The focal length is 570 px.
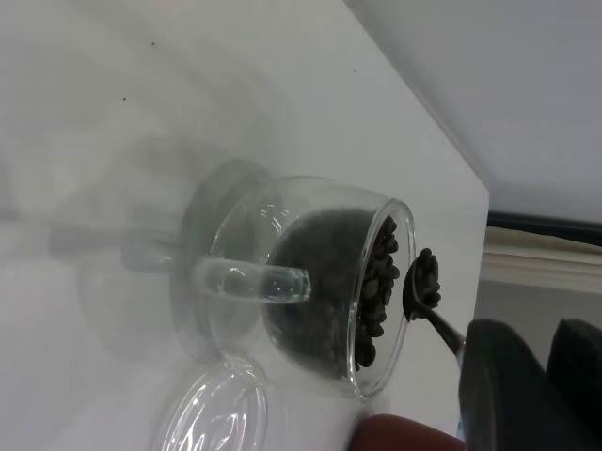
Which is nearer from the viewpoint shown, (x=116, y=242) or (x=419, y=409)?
(x=116, y=242)

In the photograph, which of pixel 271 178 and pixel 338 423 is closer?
pixel 271 178

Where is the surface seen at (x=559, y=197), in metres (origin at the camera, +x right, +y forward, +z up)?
(0.362, 0.836, 0.050)

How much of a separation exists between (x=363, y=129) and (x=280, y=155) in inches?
4.54

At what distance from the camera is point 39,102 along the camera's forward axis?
7.06 inches

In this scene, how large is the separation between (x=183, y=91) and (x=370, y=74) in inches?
8.00

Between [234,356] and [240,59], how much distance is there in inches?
5.90

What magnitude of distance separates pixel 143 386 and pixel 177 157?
0.317 ft

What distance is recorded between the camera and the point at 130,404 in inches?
9.31

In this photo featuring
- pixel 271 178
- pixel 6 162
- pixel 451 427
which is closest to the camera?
pixel 6 162

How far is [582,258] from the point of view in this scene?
3.220 feet

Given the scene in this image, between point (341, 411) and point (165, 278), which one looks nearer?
point (165, 278)

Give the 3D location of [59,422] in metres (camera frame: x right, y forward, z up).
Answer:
(-0.087, 0.206, -0.067)

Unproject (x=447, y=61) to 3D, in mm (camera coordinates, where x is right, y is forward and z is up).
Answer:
(106, 439, 130)

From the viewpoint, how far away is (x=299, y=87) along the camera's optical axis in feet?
1.056

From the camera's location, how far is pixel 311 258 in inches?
9.27

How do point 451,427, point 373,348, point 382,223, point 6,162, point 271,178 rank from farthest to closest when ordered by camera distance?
point 451,427 > point 271,178 > point 373,348 > point 382,223 > point 6,162

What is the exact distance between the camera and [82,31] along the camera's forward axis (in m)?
0.189

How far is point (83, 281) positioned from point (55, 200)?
0.032 metres

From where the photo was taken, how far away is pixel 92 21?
0.193m

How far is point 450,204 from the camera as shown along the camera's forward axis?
68.2 centimetres

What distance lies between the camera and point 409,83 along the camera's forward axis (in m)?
0.484

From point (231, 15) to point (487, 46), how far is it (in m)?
0.221
